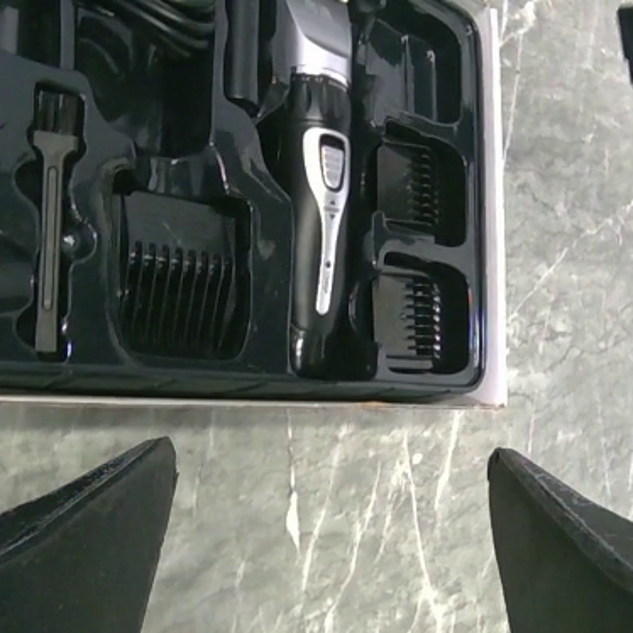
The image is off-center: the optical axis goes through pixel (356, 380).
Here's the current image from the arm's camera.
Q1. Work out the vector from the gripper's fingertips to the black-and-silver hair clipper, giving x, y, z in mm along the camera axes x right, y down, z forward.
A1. (-11, -110, 122)

